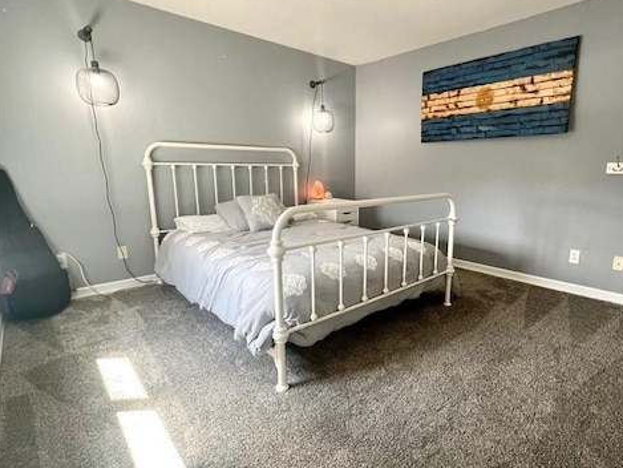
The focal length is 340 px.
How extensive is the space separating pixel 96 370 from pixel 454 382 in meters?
1.82

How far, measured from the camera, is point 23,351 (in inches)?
83.9

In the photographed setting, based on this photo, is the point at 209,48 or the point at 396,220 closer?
the point at 209,48

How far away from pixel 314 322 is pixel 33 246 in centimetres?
212

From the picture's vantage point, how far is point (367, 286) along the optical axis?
1975mm

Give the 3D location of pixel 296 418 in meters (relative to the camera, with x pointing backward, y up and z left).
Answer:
(-1.48, -0.78, 0.05)

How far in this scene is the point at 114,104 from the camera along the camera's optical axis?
2.80 meters

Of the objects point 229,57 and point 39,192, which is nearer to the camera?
point 39,192

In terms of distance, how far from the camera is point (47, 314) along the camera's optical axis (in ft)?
8.39

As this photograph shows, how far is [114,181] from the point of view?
295 centimetres

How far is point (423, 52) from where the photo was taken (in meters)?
3.43

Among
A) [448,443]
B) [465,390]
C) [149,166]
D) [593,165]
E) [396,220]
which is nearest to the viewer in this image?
[448,443]

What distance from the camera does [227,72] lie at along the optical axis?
10.8ft

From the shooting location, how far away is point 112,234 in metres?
2.99

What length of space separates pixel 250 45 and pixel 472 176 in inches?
97.4

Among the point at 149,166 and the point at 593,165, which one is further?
the point at 149,166

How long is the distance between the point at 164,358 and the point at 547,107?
10.6ft

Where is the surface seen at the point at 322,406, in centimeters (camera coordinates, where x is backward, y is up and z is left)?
(-153, -77, -6)

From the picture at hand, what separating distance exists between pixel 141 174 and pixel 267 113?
132 centimetres

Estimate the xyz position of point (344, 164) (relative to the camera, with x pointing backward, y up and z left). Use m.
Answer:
(-4.29, 0.88, -0.45)

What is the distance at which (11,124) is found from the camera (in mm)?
2564

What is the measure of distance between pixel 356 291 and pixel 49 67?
103 inches

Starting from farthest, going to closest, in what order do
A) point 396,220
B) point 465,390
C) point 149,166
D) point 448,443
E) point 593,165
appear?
point 396,220, point 149,166, point 593,165, point 465,390, point 448,443
